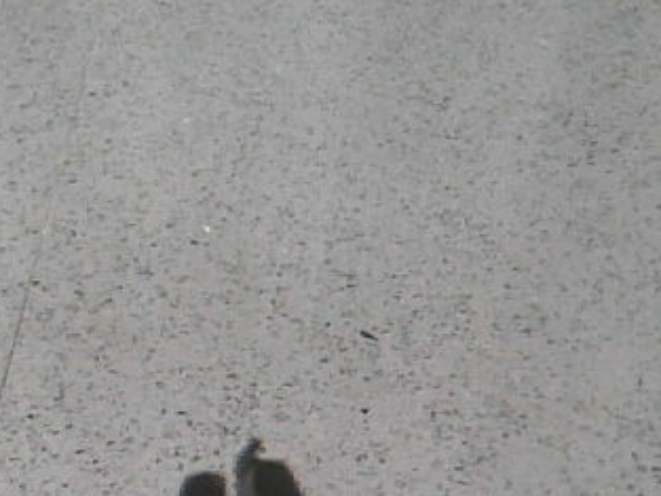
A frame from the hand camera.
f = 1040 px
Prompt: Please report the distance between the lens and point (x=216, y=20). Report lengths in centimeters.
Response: Somewhere near 51.8 cm.

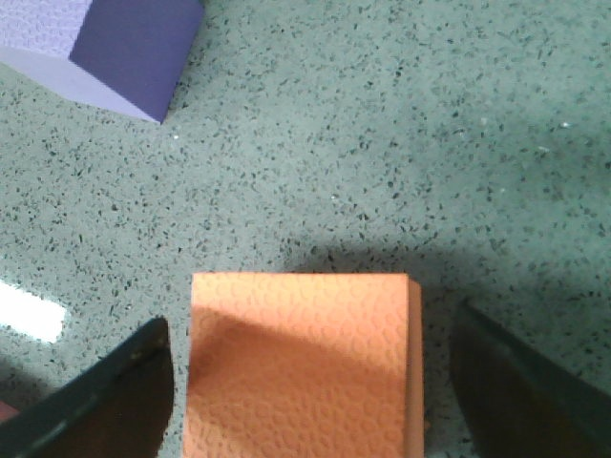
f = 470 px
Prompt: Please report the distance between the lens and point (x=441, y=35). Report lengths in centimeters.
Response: Somewhere near 19.3 cm.

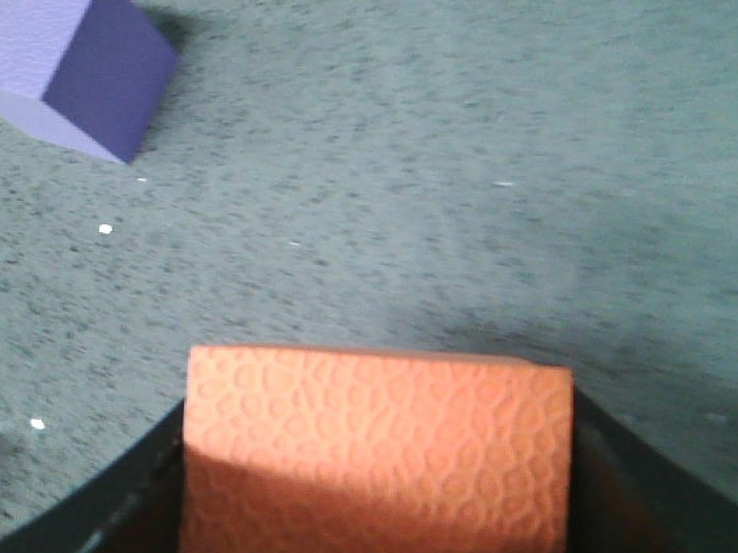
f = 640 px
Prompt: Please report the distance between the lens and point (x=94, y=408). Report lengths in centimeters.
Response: Somewhere near 26.4 cm.

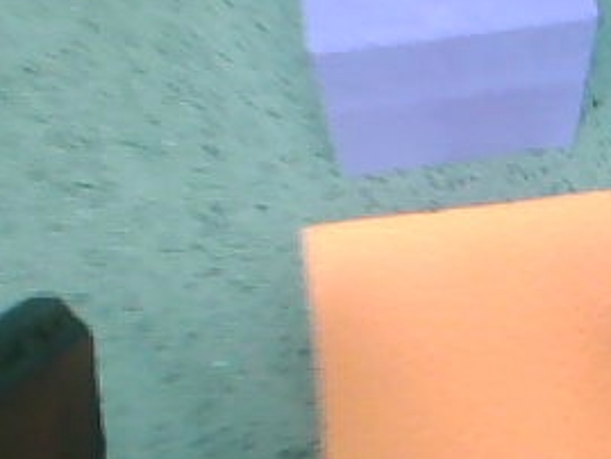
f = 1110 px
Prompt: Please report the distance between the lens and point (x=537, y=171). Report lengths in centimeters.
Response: Somewhere near 27.4 cm.

